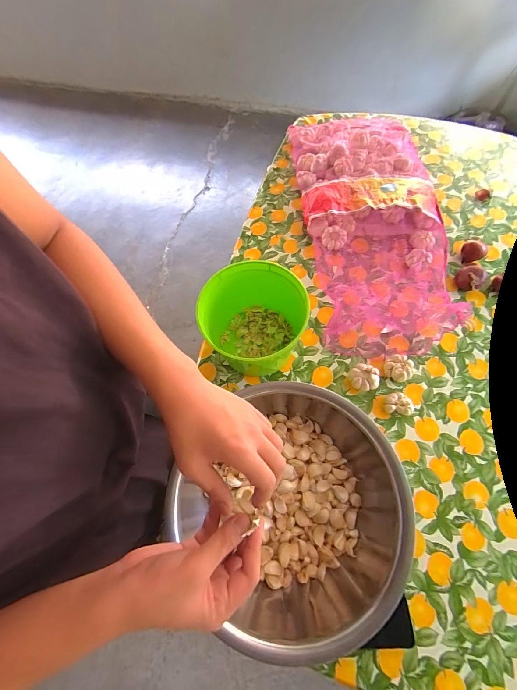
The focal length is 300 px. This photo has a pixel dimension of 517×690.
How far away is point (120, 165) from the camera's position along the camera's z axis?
209.9 centimetres

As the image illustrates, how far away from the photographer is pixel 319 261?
77.9cm

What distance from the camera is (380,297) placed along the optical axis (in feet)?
2.371

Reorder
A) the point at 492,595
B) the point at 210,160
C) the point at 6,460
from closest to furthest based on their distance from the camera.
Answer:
the point at 6,460 < the point at 492,595 < the point at 210,160

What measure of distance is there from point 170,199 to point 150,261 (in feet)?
1.669

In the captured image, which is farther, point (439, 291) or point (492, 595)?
point (439, 291)

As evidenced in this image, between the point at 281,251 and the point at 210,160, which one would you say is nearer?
the point at 281,251

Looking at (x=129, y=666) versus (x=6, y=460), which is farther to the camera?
(x=129, y=666)

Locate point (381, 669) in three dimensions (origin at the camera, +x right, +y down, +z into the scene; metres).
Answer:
(0.194, 0.511, 0.466)

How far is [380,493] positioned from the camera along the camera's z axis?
564mm

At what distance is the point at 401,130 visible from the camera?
954mm

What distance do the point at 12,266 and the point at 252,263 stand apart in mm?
444

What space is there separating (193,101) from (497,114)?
6.550 ft

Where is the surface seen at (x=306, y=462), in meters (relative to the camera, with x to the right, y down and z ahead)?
(0.092, 0.223, 0.562)

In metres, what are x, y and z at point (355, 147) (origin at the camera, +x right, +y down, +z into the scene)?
(0.279, -0.570, 0.856)

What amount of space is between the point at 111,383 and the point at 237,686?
127.9cm

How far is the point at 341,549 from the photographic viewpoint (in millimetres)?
507

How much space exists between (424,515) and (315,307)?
47.4 centimetres

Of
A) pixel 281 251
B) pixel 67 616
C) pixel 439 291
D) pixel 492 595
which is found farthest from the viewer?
pixel 281 251

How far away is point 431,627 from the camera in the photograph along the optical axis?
0.486 meters

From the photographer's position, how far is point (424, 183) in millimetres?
798

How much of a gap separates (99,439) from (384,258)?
732 mm

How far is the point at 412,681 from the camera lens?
465 mm
